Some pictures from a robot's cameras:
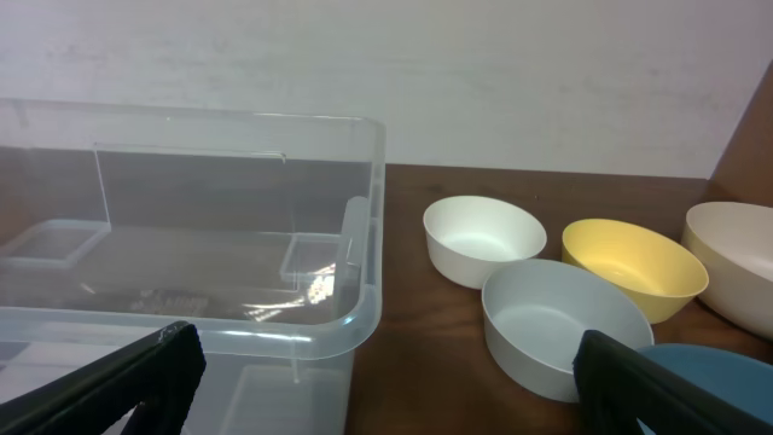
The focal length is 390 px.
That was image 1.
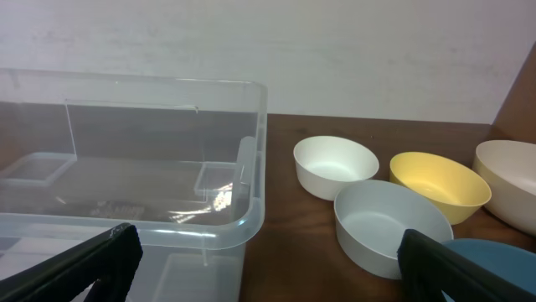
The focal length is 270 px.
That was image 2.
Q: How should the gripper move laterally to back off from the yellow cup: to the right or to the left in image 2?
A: left
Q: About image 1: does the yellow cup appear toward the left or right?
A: right
